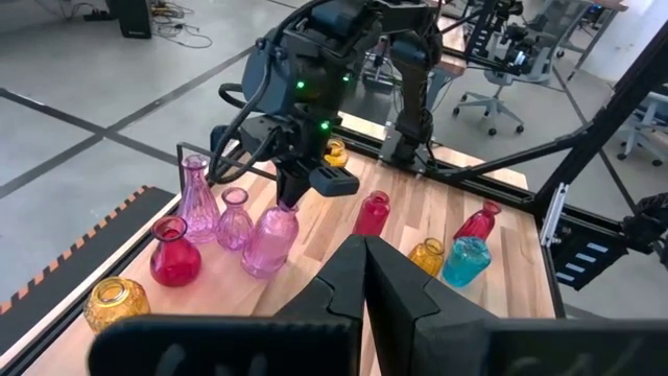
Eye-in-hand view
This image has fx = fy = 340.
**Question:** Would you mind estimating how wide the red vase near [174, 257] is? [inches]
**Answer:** 2.3in

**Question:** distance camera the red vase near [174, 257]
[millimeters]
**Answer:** 455mm

